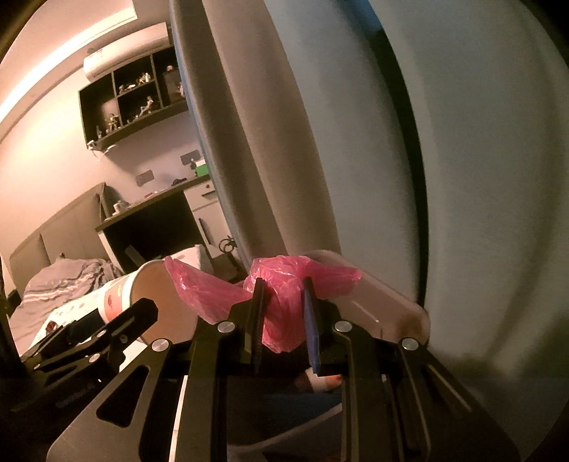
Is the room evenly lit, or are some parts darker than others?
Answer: It's uneven, with the left side of the room bright and the lower right in shadow.
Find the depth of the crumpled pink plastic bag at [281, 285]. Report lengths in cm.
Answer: 11.7 cm
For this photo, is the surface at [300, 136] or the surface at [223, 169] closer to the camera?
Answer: The surface at [300, 136]
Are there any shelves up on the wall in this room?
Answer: Yes, a dark shelving unit is mounted high on the wall at the left.
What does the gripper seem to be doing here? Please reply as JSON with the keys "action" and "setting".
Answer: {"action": "holding a crumpled pink item, perhaps to move it or put it away", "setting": "a room that looks like a bedroom"}
